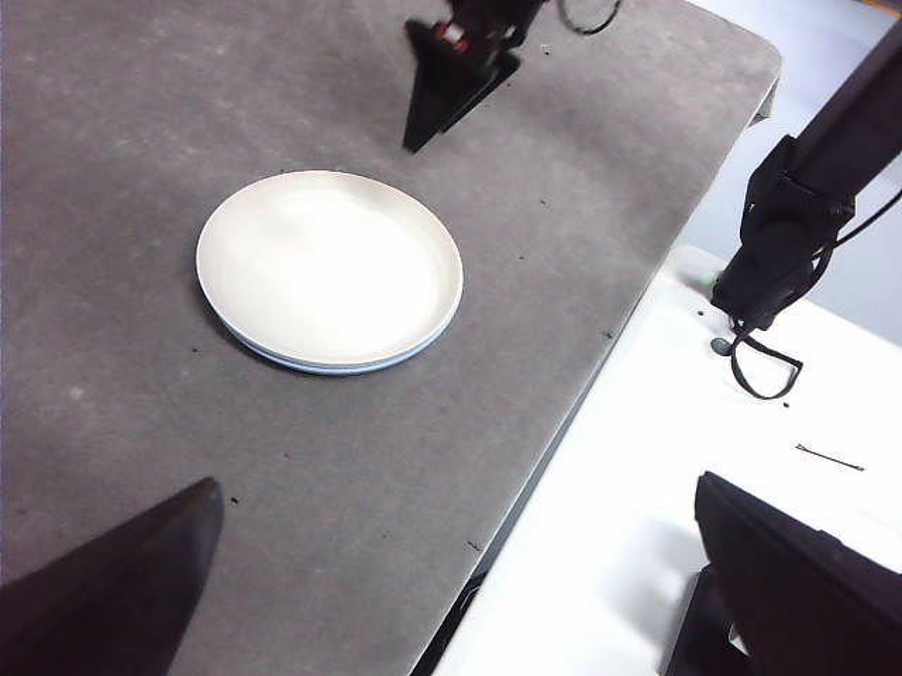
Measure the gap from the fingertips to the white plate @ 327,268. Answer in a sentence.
I'd put it at 429 millimeters.

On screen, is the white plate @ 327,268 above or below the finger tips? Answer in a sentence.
The white plate @ 327,268 appears above the finger tips in the photo.

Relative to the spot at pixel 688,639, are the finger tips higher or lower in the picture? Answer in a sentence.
In the picture, the finger tips appear higher than the spot at pixel 688,639.

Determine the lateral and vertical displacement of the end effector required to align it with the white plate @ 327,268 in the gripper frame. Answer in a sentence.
It's 112 millimeters left and 59 millimeters down.

